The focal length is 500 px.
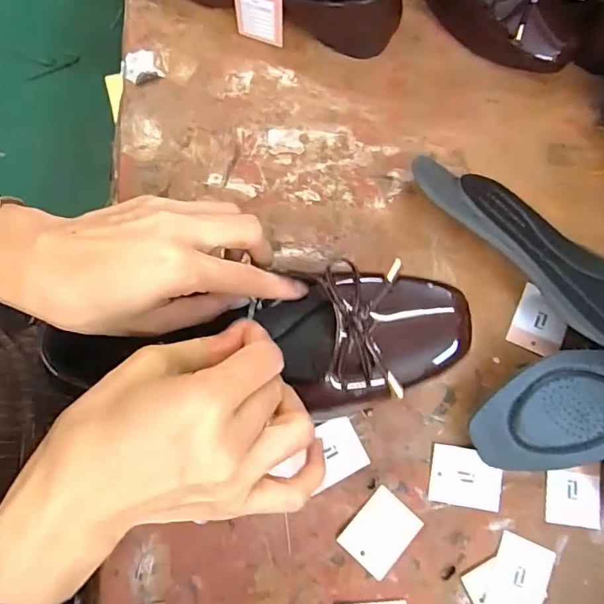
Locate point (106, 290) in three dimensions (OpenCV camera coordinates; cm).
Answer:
(-9.6, -0.6, 24.4)

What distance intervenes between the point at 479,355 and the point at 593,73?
258mm

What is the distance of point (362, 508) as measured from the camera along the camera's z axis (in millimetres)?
353

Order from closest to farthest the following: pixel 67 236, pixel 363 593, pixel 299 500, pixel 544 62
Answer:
pixel 299 500 < pixel 67 236 < pixel 363 593 < pixel 544 62

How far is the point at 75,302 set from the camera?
0.25 meters

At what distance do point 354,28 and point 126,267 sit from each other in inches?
11.11

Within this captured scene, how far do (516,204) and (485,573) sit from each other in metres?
0.27

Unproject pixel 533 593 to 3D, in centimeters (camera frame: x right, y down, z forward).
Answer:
(16.2, 20.3, 34.7)

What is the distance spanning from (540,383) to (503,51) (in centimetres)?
26.8

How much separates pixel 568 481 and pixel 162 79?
0.45 meters

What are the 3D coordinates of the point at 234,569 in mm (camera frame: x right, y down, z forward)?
(-47, 188, 349)

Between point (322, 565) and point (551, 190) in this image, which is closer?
point (322, 565)

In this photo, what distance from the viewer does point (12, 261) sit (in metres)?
0.25

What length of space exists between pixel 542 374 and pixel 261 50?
1.111 ft

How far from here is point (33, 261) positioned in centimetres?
24.6

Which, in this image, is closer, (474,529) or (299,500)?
(299,500)

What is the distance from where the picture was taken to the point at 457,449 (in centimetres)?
36.3

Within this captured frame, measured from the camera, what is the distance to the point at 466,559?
0.35 meters

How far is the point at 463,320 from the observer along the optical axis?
27.1 cm

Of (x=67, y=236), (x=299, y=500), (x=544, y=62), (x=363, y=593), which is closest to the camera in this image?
(x=299, y=500)

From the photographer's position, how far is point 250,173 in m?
0.40

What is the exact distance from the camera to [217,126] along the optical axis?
1.342 feet

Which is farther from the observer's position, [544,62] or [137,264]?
[544,62]
